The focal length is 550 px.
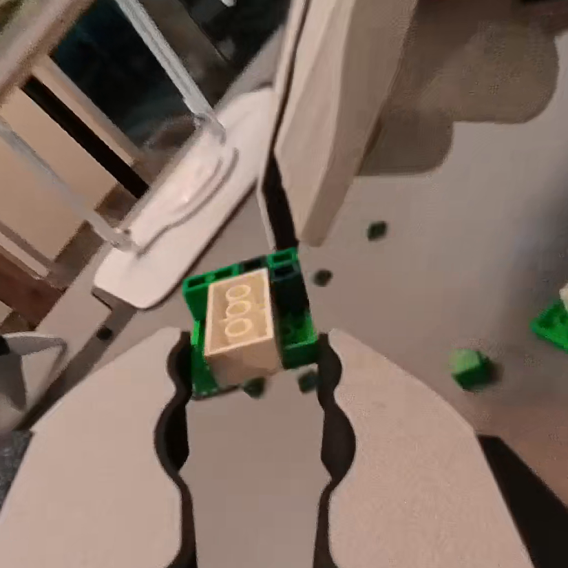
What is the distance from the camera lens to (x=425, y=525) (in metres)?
0.07

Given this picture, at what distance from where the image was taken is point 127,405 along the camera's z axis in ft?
0.32

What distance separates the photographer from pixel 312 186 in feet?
0.43

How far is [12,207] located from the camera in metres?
3.57

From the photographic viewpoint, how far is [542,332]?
0.569 feet
